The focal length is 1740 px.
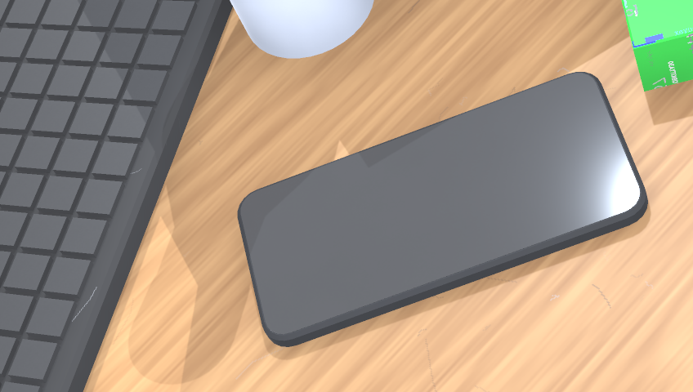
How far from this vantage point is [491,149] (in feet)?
2.24

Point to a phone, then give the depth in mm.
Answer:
(439, 208), 673 mm

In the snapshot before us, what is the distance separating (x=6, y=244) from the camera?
717 mm

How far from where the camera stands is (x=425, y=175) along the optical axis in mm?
684

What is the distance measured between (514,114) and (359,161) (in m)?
0.06

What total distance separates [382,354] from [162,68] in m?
0.17

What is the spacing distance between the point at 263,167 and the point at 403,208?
73 mm

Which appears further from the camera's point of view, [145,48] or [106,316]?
[145,48]

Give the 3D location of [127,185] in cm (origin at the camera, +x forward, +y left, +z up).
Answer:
(71.9, 9.0, 0.4)

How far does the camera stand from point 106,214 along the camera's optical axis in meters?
0.71

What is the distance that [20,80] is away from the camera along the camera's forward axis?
2.517ft

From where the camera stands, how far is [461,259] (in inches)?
25.88

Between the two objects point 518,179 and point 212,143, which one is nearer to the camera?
point 518,179

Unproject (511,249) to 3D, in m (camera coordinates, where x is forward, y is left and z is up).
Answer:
(0.653, -0.062, -0.020)

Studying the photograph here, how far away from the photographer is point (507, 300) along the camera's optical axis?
0.65 meters

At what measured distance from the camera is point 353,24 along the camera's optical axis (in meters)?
0.74
